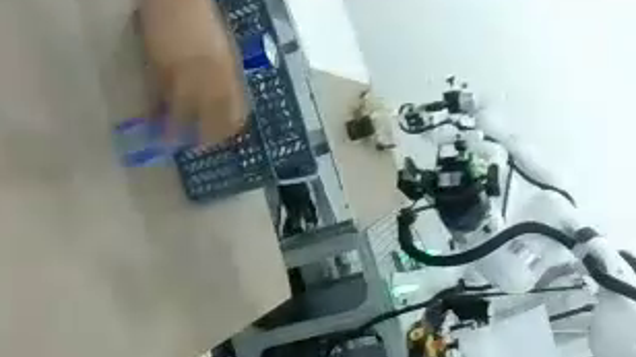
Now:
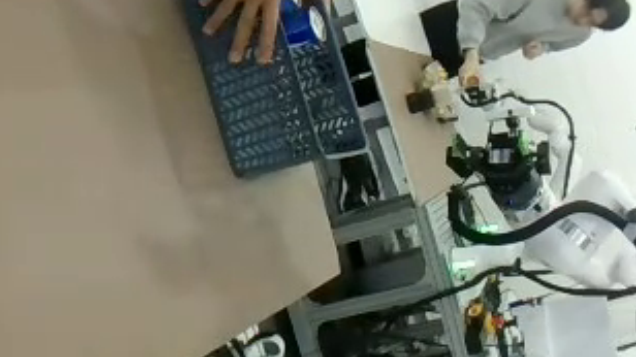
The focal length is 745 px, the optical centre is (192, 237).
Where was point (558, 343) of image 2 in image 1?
out of view
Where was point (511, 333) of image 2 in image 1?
[452, 355]
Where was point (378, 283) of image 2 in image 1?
[319, 309]
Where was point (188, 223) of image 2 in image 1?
[147, 247]
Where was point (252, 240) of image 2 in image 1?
[208, 264]
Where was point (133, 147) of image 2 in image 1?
[93, 171]
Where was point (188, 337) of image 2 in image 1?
out of view
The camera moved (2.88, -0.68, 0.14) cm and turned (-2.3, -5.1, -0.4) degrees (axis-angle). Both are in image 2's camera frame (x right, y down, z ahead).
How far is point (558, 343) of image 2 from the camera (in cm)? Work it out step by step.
Same point in image 1: out of view, so can't triangulate
Estimated depth ≈ 254.5 cm
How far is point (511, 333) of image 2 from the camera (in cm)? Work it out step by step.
Same point in image 1: (452, 355)
Lens distortion: too large to triangulate
Estimated depth ≈ 268.8 cm
